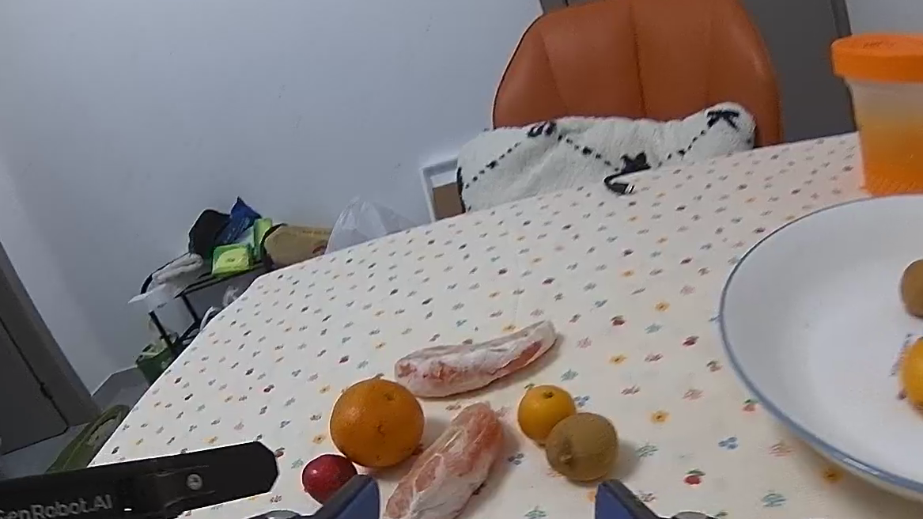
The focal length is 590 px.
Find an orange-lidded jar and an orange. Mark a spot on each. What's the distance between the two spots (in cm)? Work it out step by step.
Orange-lidded jar: at (905, 83), depth ≈ 26.3 cm
Orange: at (378, 418), depth ≈ 25.3 cm
Gap across the image ≈ 35.3 cm
Depth gap = 26.3 − 25.3 = 1.0 cm
Distance = √(gap across the image² + depth gap²) = √(35.3² + 1.0²) = 35.3 cm
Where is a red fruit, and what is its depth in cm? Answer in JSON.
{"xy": [325, 472], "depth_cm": 24.8}
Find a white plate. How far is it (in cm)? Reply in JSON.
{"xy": [817, 326], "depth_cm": 23.6}
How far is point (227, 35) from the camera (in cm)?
157.2
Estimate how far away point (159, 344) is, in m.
2.08
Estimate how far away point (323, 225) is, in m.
1.90
